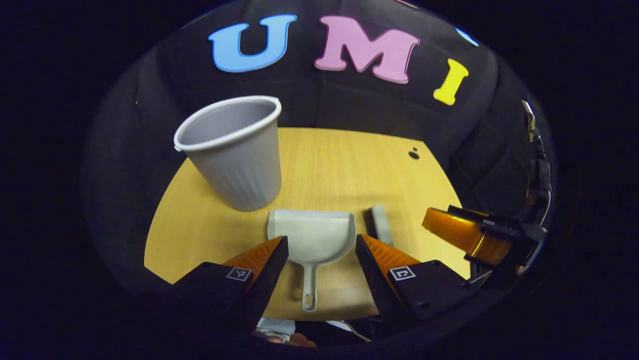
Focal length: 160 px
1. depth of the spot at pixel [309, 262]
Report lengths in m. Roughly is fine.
~0.22 meters
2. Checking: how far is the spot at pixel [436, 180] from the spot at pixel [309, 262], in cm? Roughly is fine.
~43 centimeters
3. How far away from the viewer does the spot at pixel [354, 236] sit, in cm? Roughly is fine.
~25 centimeters
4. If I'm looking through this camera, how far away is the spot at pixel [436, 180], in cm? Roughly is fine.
~39 centimeters
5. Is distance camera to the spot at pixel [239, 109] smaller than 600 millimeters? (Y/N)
Y
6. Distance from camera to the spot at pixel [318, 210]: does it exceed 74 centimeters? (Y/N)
N
